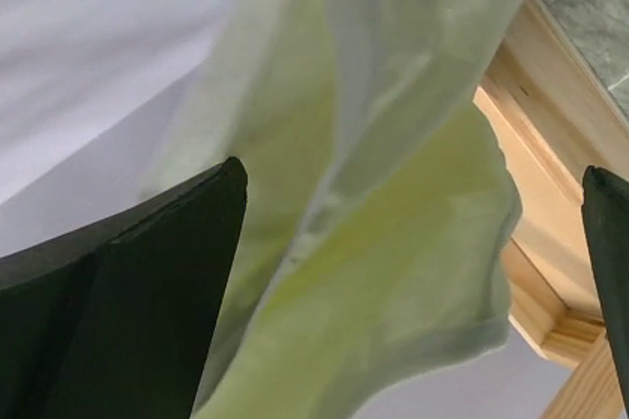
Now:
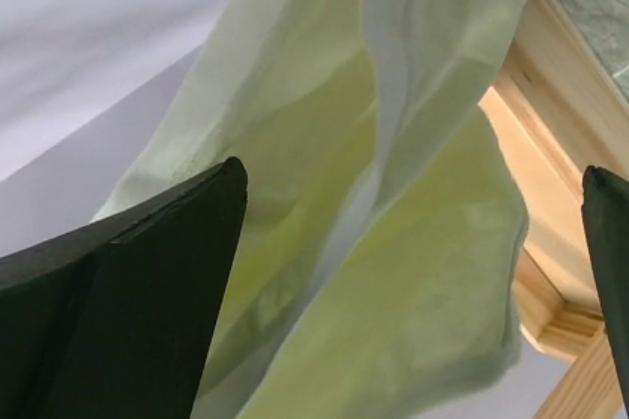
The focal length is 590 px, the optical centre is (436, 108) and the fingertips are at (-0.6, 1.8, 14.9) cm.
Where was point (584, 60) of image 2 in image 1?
[580, 74]
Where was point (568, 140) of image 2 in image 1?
[565, 151]
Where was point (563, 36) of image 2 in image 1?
[559, 51]
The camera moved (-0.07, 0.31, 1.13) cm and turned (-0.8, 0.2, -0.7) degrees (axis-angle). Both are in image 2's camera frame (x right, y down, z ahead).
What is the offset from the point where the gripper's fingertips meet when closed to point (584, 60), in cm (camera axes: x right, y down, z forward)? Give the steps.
Match in image 1: (580, 74)
Lens distortion: small
With the camera's turn undone = (580, 74) rotated by (0.8, -0.2, 0.7) degrees = (578, 68)
Parallax in y = 68 - 60 = 8 px, too small to triangulate
Depth by eye ≈ 29.7 cm
Right of the camera = (x - centre x) * depth / focal length = (584 - 436) * 29.7 / 590 = 7.5 cm
Down from the camera = (y - centre y) * depth / focal length = (60 - 108) * 29.7 / 590 = -2.4 cm
From the fingertips = (right, down, depth) - fingertips = (7.5, -2.4, 29.7) - (-0.6, 1.8, 14.9) = (8.1, -4.2, 14.8) cm
Is that point where the fingertips would close? no
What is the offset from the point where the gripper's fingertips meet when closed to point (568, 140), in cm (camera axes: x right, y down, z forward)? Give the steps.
Match in image 1: (565, 151)
Lens distortion: small
With the camera's turn undone = (565, 151) rotated by (0.8, -0.2, 0.7) degrees = (562, 144)
Parallax in x = 562 - 568 = -6 px, too small to triangulate
Depth by eye ≈ 28.5 cm
Right of the camera = (x - centre x) * depth / focal length = (568 - 436) * 28.5 / 590 = 6.4 cm
Down from the camera = (y - centre y) * depth / focal length = (140 - 108) * 28.5 / 590 = 1.5 cm
From the fingertips = (right, down, depth) - fingertips = (6.4, 1.5, 28.5) - (-0.6, 1.8, 14.9) = (7.0, -0.3, 13.6) cm
Is that point where the fingertips would close? no
